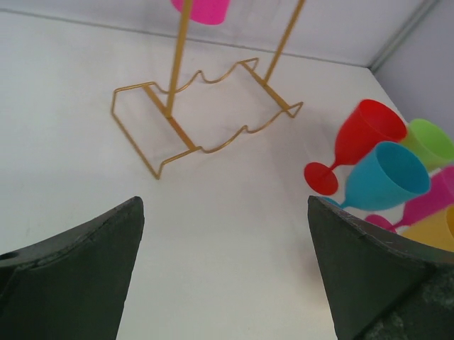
Operator: First claim: the red disc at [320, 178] is nearer the camera than the yellow cup. Second claim: the yellow cup is nearer the camera than the red disc. Which is false, the second claim or the first claim?
Robot: The first claim.
Operator: Suppose a coordinate system puts the red disc at a lower x than the yellow cup. Toward which image side, right or left, does x increase?
Robot: Right.
Operator: Would the camera flash's light be weaker by the time it reached the red disc than at the yellow cup?
Robot: Yes.
Operator: Which half of the frame is the worse place to drop a tool that must not touch the red disc, left or right?
Robot: Right.
Operator: Picture a shutter sliding up over the image from the bottom. Which gets covered first: the red disc or the yellow cup?
Robot: The yellow cup.
